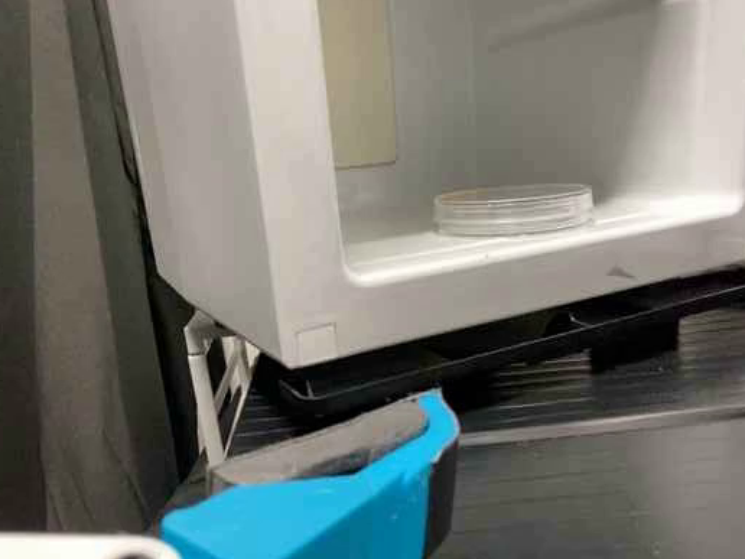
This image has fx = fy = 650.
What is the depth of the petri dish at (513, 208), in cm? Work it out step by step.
Real size ≈ 8.8 cm
Edge pixels: (433, 214), (592, 207)
Size in the image = √((592 − 433)² + (214 − 207)²) = 159 px
Distance = focal length × real size / size in the image = 650 × 8.8 / 159 = 36.0 cm
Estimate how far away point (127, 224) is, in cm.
84.7
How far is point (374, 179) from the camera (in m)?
0.573
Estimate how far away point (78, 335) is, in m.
0.859
